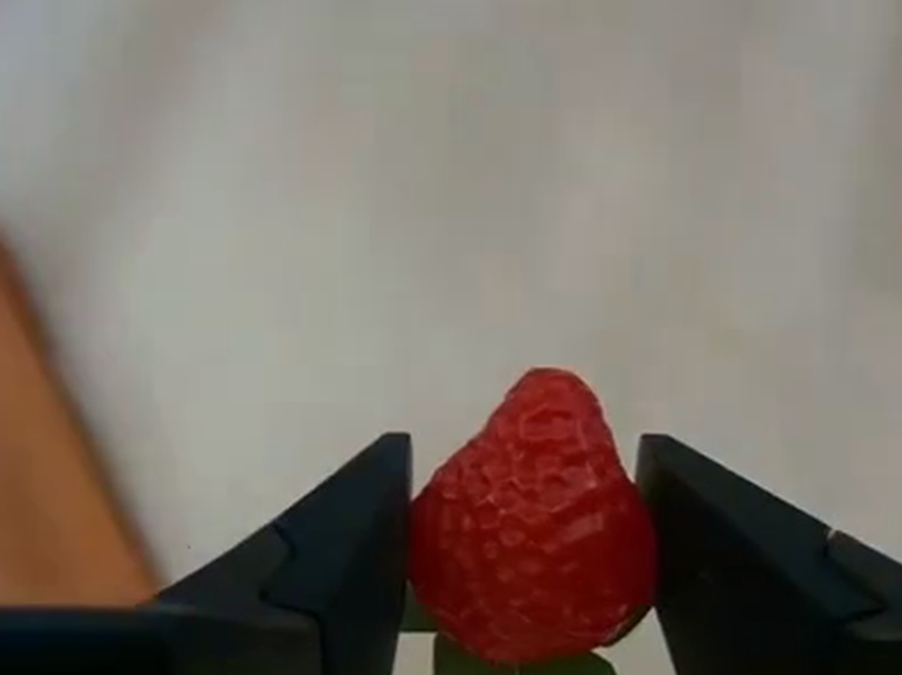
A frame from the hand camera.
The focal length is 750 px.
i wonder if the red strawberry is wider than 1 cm yes
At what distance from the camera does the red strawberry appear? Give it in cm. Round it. 9 cm
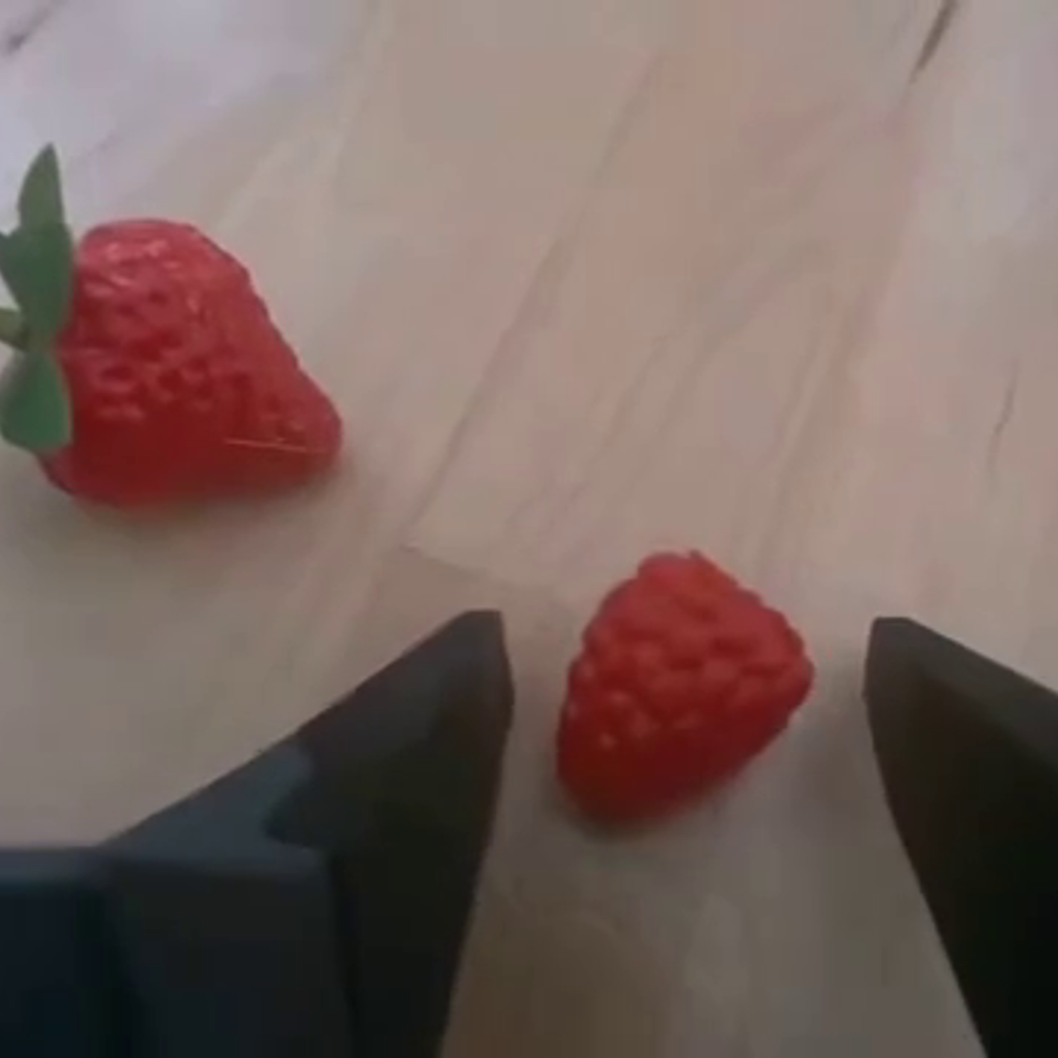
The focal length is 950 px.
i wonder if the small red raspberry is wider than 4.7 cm no
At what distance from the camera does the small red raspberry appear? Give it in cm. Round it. 10 cm
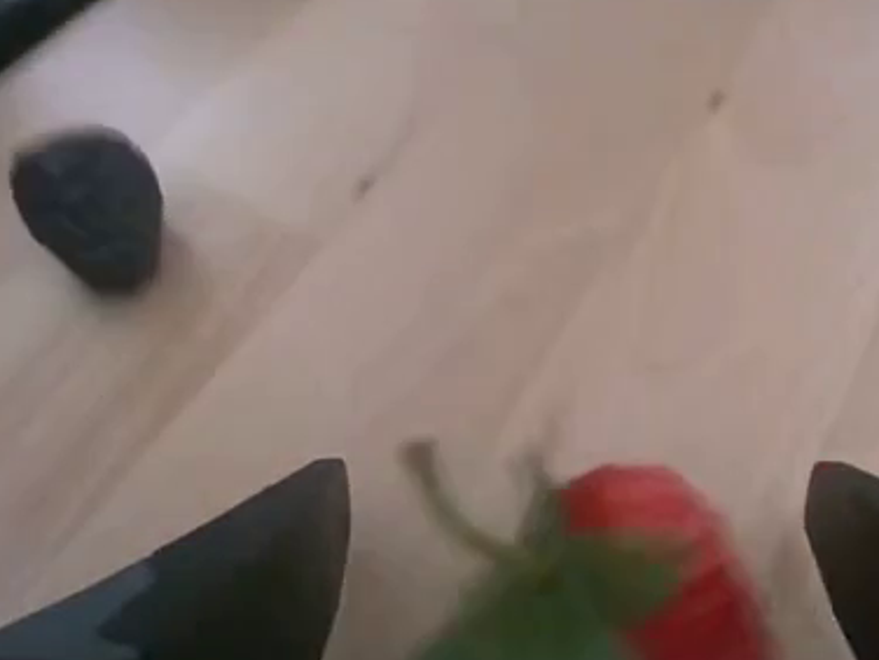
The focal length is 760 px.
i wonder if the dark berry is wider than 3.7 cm no
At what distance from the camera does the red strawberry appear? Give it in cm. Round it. 9 cm
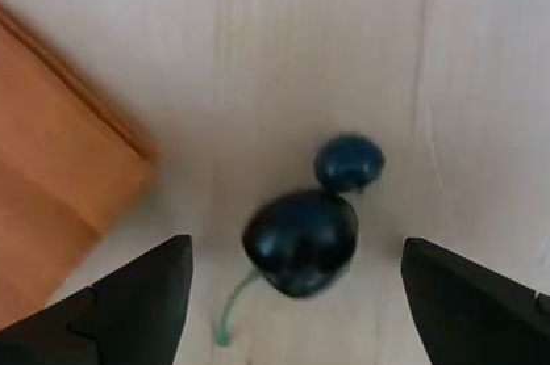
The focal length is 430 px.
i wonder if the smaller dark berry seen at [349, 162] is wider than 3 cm no
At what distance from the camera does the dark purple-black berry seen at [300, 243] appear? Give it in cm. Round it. 10 cm
